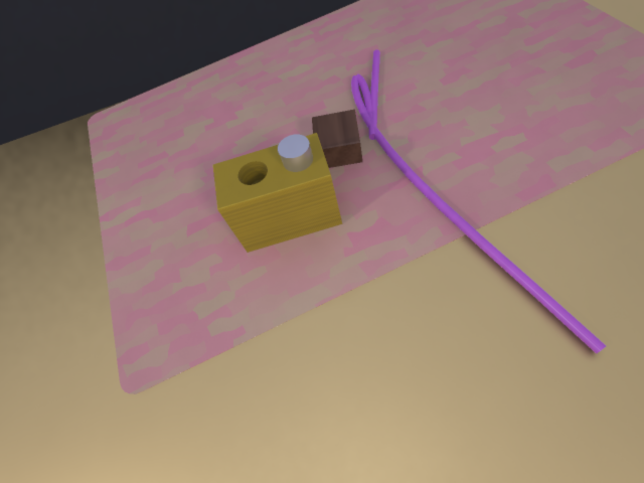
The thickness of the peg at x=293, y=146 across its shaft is 2 centimeters.
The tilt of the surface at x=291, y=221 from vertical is 0°.
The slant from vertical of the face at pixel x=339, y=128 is 90°.
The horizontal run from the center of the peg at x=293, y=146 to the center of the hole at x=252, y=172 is 3 centimeters.
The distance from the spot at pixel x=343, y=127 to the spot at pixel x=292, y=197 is 8 centimeters.
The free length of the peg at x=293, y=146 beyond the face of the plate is 1 centimeter.
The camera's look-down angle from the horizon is 57°.
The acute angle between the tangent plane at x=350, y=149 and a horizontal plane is 89°.
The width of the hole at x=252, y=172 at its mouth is 2 centimeters.
